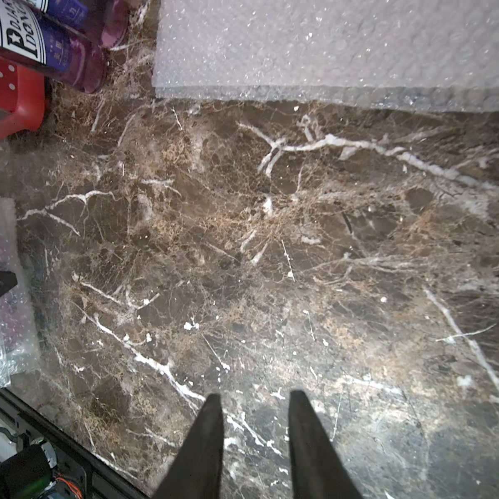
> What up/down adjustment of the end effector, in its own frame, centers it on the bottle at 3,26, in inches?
5.5 inches up
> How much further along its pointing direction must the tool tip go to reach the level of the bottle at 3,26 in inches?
9.2 inches
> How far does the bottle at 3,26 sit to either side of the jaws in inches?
8.7 inches left
